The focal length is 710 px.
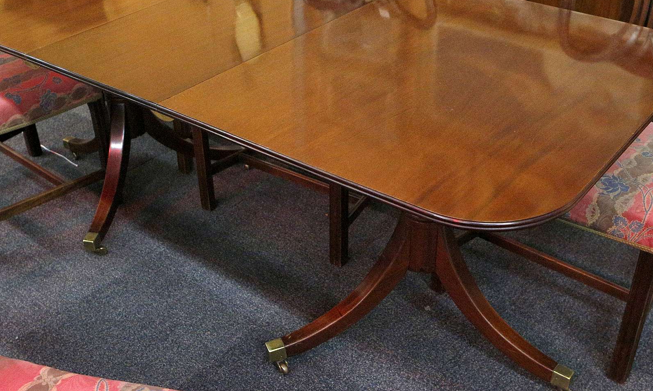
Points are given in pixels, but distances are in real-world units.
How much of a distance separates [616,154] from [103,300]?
1357 millimetres

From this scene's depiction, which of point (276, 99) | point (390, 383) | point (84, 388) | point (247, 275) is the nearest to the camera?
point (84, 388)

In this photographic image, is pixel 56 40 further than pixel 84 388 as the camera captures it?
Yes

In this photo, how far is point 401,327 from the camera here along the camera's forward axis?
1.81m

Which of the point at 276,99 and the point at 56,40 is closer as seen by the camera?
the point at 276,99

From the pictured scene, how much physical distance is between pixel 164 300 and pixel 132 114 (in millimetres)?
644

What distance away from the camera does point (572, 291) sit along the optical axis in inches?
75.1

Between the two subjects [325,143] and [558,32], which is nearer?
[325,143]

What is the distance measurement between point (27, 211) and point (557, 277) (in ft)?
5.42

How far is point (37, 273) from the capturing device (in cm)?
203

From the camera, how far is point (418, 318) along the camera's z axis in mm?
1834

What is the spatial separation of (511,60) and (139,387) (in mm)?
952

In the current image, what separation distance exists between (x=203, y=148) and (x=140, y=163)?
0.47 meters

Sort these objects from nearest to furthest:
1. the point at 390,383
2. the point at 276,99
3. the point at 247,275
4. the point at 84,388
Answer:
1. the point at 84,388
2. the point at 276,99
3. the point at 390,383
4. the point at 247,275

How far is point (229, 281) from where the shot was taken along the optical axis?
197 cm

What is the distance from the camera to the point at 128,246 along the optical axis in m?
2.12

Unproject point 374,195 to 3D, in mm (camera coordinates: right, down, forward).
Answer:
(74, -1, 1098)

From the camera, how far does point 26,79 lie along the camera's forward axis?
6.65 ft

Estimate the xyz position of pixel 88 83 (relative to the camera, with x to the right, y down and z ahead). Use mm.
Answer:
(-503, -236, 1482)

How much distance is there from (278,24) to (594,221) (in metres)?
0.84

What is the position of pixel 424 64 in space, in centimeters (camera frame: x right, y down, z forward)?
(20, -27, 147)

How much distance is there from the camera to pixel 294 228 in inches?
85.7

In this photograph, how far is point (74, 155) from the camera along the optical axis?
255 centimetres
